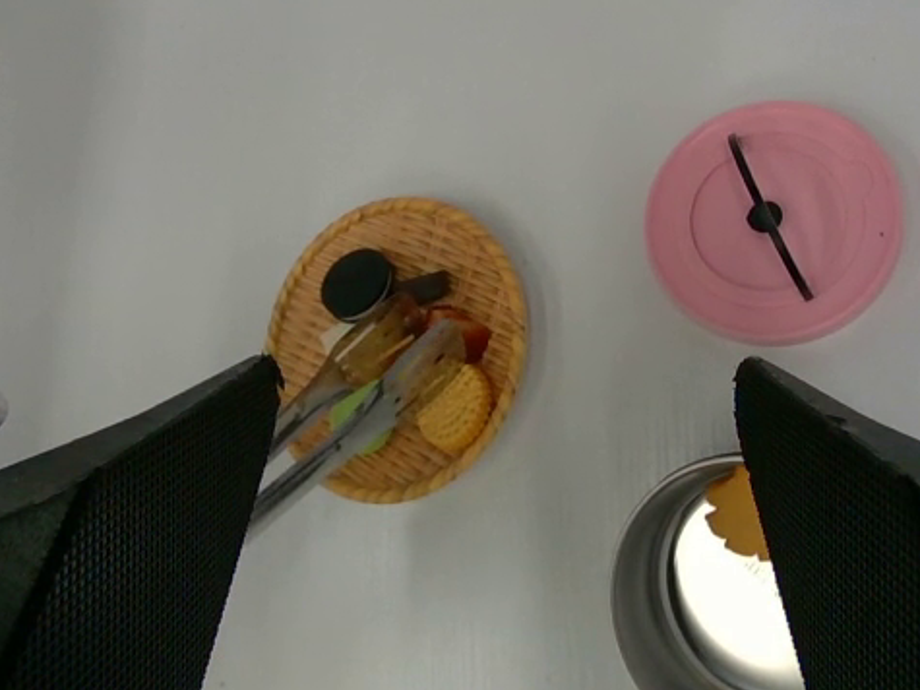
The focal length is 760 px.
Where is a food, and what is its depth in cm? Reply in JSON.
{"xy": [736, 518], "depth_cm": 34.4}
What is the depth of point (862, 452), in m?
0.096
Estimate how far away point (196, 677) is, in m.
0.112
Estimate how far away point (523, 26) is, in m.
0.480
